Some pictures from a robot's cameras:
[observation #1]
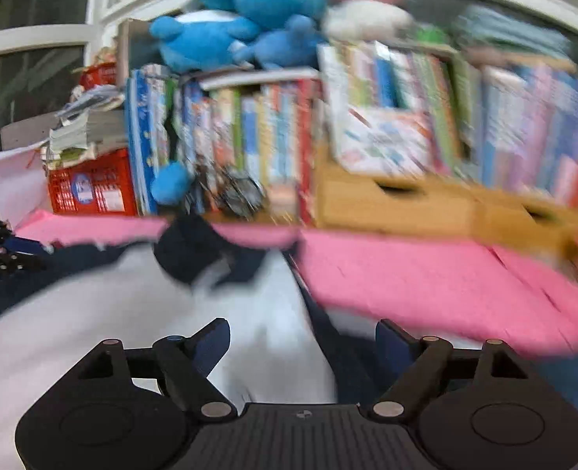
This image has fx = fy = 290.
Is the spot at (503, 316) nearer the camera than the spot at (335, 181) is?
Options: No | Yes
Yes
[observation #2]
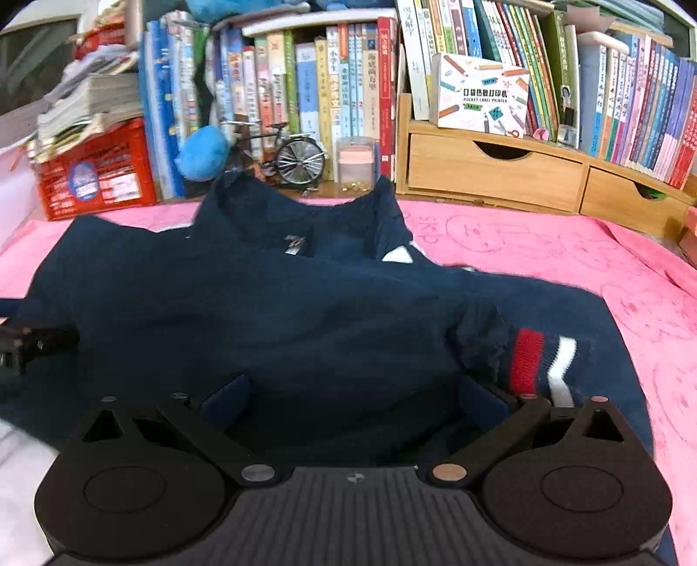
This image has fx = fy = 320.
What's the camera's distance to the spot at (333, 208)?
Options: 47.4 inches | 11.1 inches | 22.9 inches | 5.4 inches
11.1 inches
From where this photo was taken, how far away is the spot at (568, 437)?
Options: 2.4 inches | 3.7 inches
2.4 inches
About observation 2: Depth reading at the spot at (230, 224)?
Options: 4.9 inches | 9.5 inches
9.5 inches
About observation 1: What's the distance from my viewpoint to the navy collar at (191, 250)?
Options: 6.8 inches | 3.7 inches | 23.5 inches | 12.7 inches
12.7 inches
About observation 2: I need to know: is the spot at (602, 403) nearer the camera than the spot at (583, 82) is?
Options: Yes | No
Yes
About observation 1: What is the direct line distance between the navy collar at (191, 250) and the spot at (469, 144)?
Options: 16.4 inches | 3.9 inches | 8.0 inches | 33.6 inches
16.4 inches
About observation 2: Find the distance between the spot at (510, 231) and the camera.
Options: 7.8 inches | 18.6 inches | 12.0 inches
12.0 inches
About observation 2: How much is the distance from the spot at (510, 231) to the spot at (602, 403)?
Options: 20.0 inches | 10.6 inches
10.6 inches
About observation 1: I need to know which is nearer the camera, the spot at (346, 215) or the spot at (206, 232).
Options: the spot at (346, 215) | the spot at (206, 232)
the spot at (206, 232)
